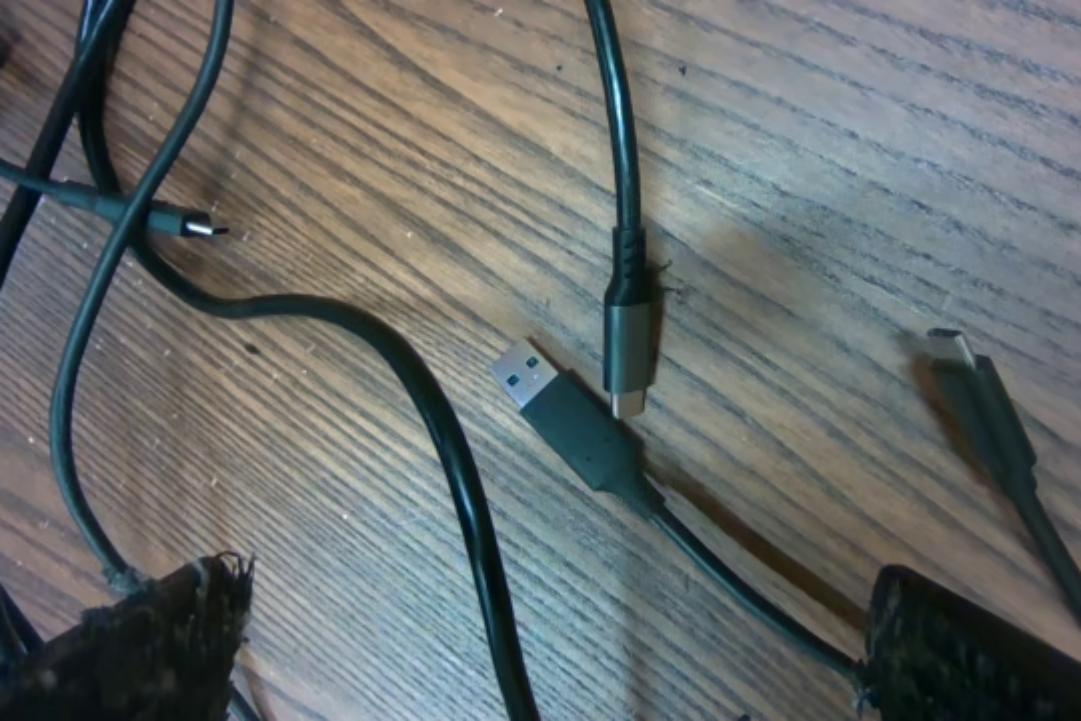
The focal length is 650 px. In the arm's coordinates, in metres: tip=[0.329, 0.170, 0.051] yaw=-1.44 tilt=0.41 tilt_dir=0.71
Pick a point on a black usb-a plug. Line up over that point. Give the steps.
Black usb-a plug: pixel (563, 411)
Where the gripper would land: (619, 494)
Gap right in the image ≈ -0.013 m
Gap up in the image ≈ 0.018 m
Image right, in the arm's axes = (cos(yaw), sin(yaw)) = (cos(-1.44), sin(-1.44)) = (0.130, -0.991)
Image up, in the arm's axes = (-sin(yaw), cos(yaw)) = (0.991, 0.130)
Move = gap right · image right + gap up · image up = -0.013 · (0.130, -0.991) + 0.018 · (0.991, 0.130) = (0.016, 0.015) m
New position = tip + move = (0.329, 0.170) + (0.016, 0.015) = (0.345, 0.185) m
Distance to move = √(0.016² + 0.015²) = 0.022 m
Already lined up (within 0.02 m)? 0.022 ≥ 0.02, so no
